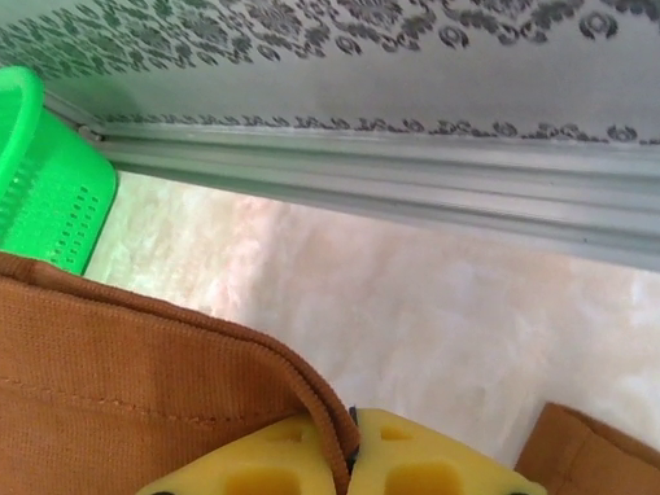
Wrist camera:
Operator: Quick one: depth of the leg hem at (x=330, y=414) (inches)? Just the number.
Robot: 3.2
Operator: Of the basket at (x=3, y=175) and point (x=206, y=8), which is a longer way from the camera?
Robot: basket at (x=3, y=175)
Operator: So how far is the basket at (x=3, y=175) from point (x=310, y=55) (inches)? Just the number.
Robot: 8.3
